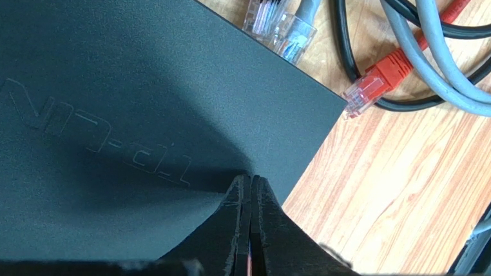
Follow the gripper's pointing line: does it get within 0.9 in of the red plug at <378, 81>? (yes/no)
Answer:
No.
How far does the arm still need to advance before the fingertips are even with the red plug at <378, 81>? Tell me briefly.
Answer:
2.0 in.
